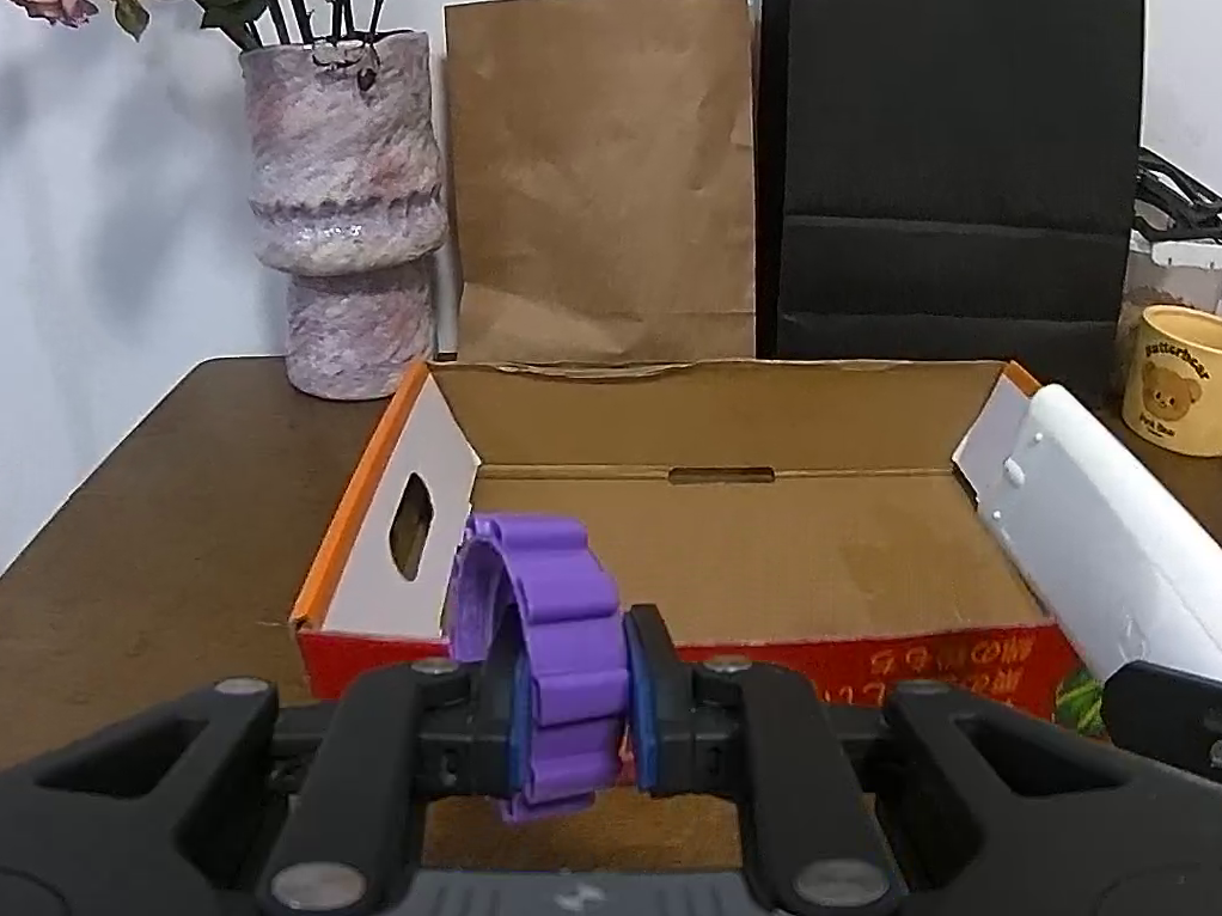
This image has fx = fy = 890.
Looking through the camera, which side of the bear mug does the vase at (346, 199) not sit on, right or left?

right

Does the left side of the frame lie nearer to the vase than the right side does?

yes

